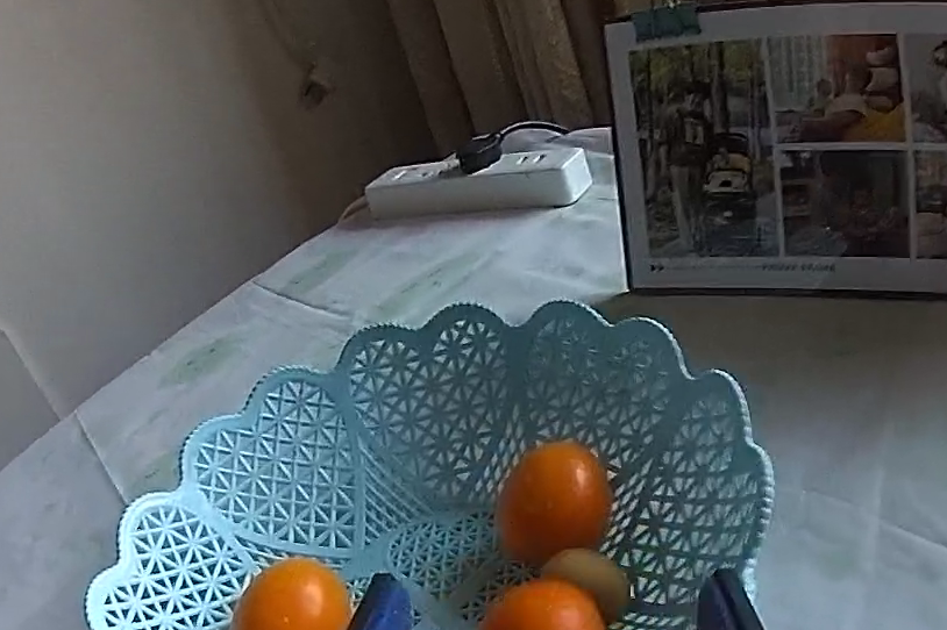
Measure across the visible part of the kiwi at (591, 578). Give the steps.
Actual span: about 2.4 cm
Edges: (559, 554), (626, 604)
Span in the image = sqrt((626 - 559)^2 + (604 - 554)^2) = 84 px
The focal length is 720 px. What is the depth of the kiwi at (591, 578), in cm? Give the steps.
Distance = focal length * actual span / span in the image = 720 * 2.4 / 84 = 20.6 cm
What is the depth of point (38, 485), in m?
0.38
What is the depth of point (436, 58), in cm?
81.4
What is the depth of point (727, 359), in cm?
30.9
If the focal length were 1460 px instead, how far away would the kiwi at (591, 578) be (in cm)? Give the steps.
Distance = focal length * actual span / span in the image = 1460 * 2.4 / 84 = 41.7 cm
